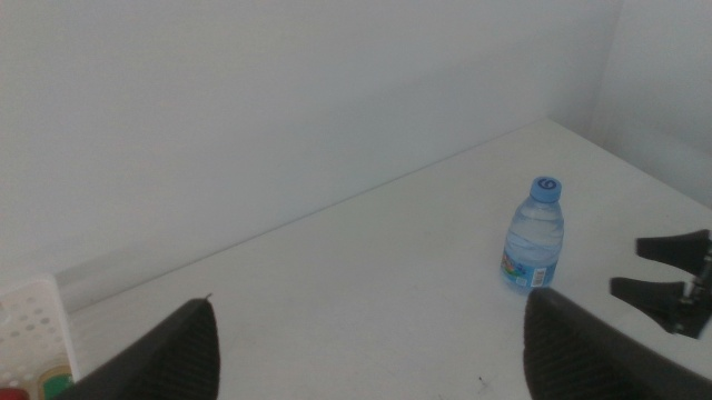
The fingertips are 42 cm off the table.
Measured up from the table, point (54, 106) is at 28 cm.
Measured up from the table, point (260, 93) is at 22 cm.
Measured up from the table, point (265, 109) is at 19 cm.
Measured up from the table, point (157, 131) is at 21 cm.
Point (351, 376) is 0 cm above the table.
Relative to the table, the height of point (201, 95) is 24 cm.
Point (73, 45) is 34 cm above the table.
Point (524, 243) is 9 cm above the table.
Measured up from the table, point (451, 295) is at 0 cm.
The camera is 52 cm above the table.
